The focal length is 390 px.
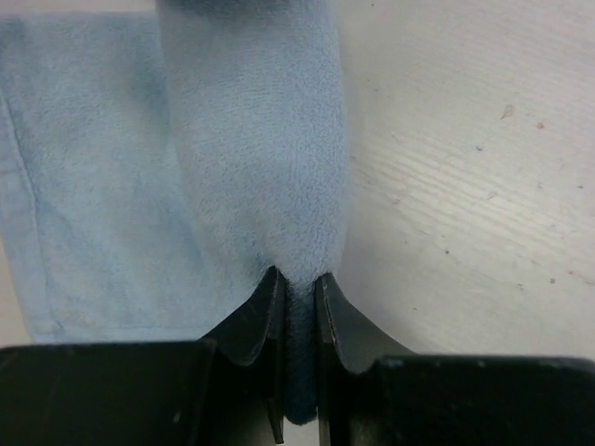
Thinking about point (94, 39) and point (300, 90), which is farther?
point (94, 39)

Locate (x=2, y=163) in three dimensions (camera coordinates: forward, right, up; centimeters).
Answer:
(22.0, -16.6, 3.4)

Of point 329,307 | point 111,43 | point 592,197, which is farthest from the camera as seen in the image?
point 111,43

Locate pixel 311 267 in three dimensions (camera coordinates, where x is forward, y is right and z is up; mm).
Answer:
(144, 5, -17)

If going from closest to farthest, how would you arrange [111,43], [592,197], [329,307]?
1. [329,307]
2. [592,197]
3. [111,43]

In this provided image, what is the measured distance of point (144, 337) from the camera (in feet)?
0.673

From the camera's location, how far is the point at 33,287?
0.219m

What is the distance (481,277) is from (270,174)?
10.4 centimetres

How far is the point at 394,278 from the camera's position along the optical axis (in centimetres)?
17.9

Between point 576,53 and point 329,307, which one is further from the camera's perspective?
point 576,53

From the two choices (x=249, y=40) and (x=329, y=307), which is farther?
(x=249, y=40)

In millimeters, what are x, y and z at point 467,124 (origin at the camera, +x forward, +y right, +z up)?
(174, 77, 44)

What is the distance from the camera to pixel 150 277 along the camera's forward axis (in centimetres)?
20.3

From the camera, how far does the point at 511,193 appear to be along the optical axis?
16.9cm

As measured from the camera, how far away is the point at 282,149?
0.560 feet

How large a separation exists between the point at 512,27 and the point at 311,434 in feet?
0.689

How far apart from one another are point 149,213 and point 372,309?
123 millimetres

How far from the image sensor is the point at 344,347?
0.075 metres

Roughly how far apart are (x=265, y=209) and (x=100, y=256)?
10.7 cm

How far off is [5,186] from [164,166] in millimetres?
100

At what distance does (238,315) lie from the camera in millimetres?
97

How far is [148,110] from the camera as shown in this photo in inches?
7.93

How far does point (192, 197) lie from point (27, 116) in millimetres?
112
